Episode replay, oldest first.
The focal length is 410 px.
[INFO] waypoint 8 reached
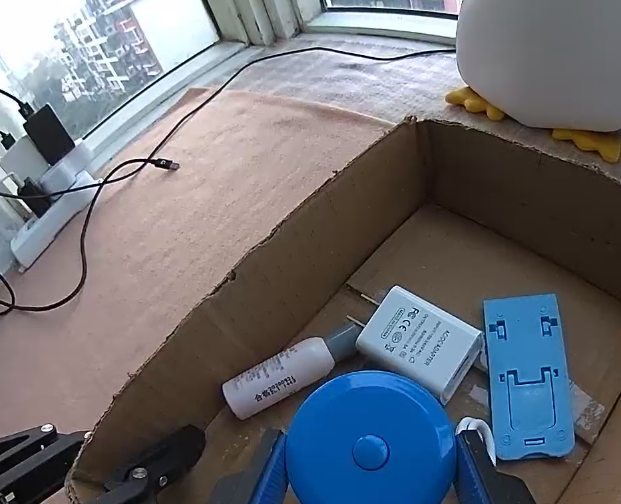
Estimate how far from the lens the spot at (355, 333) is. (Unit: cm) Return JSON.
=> {"answer_cm": 19.2}
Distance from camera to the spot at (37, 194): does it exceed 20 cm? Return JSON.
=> {"answer": true}
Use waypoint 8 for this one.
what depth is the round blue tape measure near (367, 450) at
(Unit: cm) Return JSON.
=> {"answer_cm": 10.0}
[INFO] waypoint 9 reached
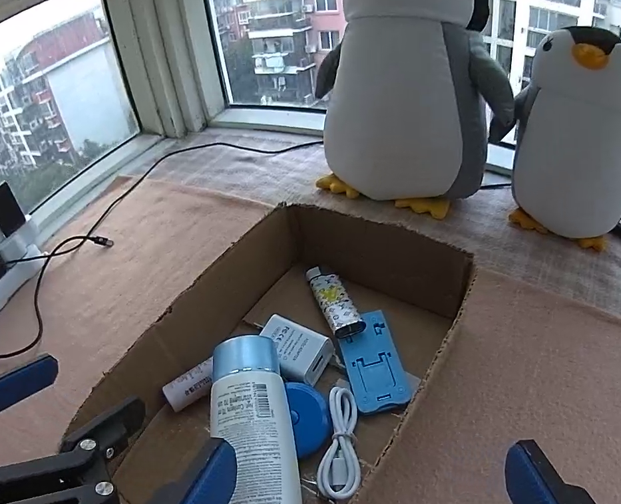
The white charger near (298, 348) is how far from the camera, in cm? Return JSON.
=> {"answer_cm": 27.0}
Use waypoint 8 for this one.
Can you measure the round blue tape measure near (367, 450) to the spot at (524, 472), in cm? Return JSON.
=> {"answer_cm": 9.1}
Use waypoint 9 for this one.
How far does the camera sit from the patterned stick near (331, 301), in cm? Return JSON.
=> {"answer_cm": 30.1}
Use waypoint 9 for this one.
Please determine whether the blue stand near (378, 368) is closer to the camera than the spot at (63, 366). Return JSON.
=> {"answer": true}
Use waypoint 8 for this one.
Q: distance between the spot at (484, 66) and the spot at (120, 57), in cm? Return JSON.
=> {"answer_cm": 46.5}
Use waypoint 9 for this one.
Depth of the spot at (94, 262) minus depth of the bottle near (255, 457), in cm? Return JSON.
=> {"answer_cm": 25.8}
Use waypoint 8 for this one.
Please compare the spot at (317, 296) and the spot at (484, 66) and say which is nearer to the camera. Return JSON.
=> {"answer": "spot at (317, 296)"}
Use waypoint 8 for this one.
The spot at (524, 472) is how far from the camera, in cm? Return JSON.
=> {"answer_cm": 13.7}
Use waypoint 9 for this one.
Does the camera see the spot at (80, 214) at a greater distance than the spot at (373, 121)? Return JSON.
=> {"answer": true}
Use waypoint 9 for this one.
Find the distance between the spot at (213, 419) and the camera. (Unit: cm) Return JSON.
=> {"answer_cm": 21.7}
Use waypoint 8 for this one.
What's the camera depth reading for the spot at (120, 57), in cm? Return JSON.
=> {"answer_cm": 48.7}
